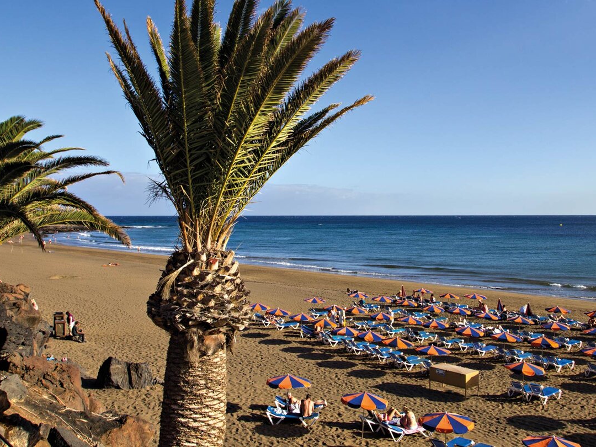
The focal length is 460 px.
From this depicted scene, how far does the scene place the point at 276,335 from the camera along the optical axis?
19.3 m

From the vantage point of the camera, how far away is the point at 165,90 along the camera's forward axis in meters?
5.81

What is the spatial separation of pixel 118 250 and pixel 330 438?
61.4m

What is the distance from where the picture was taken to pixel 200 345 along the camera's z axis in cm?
518

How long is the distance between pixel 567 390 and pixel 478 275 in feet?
101

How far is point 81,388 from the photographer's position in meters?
9.76

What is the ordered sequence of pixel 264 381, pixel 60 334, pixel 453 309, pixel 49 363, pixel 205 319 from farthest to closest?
pixel 453 309 > pixel 60 334 > pixel 264 381 > pixel 49 363 > pixel 205 319

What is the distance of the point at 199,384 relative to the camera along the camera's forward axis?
5.23m

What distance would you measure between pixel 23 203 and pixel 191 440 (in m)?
5.36

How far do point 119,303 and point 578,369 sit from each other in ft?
69.0

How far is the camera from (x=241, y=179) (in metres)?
5.71

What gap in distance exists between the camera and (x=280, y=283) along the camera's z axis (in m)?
35.3

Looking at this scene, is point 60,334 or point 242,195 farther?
point 60,334

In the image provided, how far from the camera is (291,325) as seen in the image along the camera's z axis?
19.8 metres

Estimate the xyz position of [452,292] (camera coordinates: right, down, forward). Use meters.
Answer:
(10.93, 4.91, 32.06)

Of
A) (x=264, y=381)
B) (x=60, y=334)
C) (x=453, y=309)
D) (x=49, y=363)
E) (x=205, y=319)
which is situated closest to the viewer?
(x=205, y=319)

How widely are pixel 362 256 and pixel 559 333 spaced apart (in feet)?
136

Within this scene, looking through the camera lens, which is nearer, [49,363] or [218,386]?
[218,386]

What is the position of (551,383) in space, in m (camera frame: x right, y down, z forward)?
(7.98, 5.05, 13.98)

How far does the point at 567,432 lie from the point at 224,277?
1016 cm

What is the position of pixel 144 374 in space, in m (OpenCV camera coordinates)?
(-4.11, 4.08, 12.88)

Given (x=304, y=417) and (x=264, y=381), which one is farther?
(x=264, y=381)

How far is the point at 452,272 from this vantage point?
4449 cm
